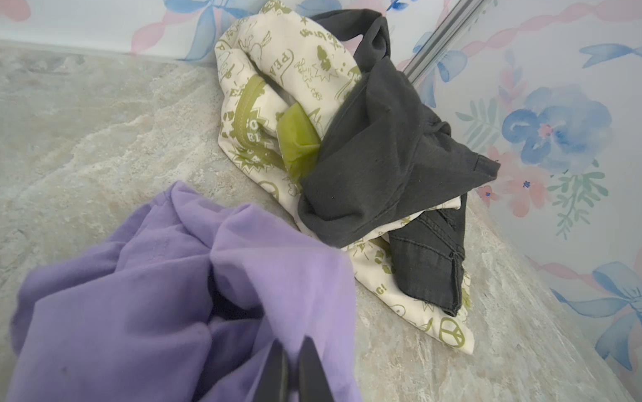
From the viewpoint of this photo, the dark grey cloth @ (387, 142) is 26.7cm away.
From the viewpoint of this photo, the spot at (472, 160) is 37.5cm away.
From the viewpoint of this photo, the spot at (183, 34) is 34.8cm away.
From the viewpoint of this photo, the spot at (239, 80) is 29.9cm away.
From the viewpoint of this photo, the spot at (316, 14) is 42.3cm away.
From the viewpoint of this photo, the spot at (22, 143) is 20.3cm away.
